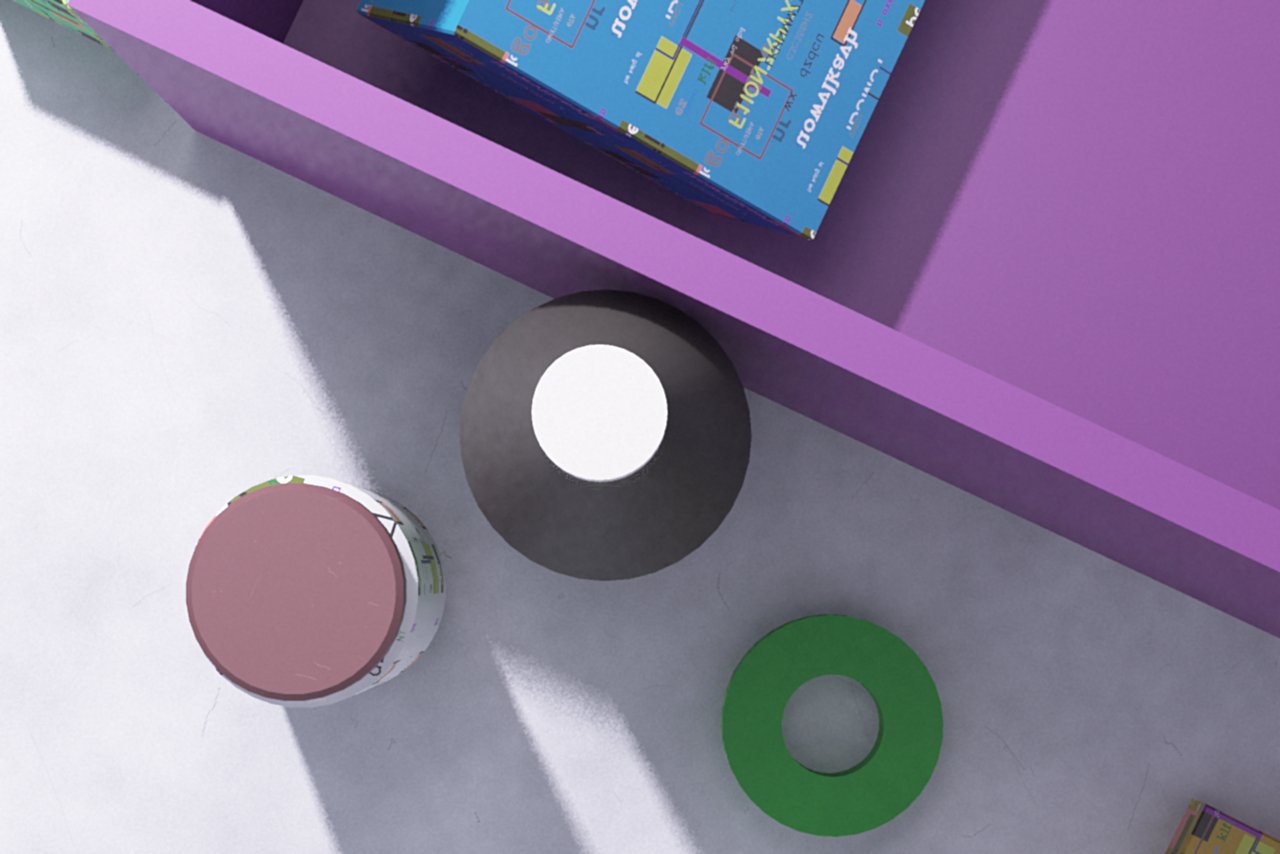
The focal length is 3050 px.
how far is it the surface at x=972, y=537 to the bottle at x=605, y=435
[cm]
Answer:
Roughly 32.3 cm.
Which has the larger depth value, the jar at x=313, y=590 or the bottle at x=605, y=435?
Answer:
The jar.
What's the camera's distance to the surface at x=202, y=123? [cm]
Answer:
Roughly 94.0 cm.
